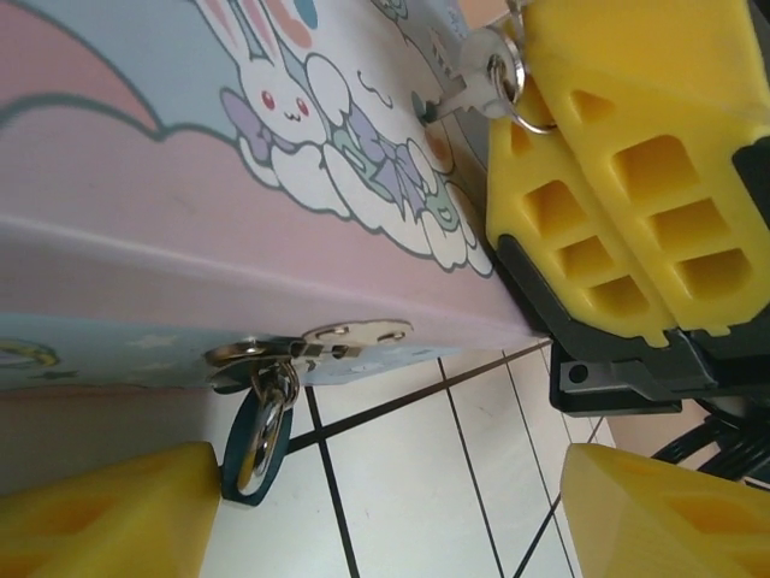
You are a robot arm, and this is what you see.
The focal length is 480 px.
**Question:** To slide the padlock @ [259, 437] toward the centre of the photo, which side of it should you push on, right or left? Return JSON.
**Answer:** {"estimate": "left"}

**Question:** Plotting raw top-origin pixel (x, y) centers on a standard y-up chart, which point sits nearer the chart's top, the padlock @ [259, 437] or the key @ [472, 88]? Return JSON.
**Answer:** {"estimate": "the padlock"}

**Question:** If the key @ [472, 88] were exchanged with the padlock @ [259, 437], would the key @ [472, 88] have to travel leftward in the camera's view? Return JSON.
**Answer:** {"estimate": "yes"}

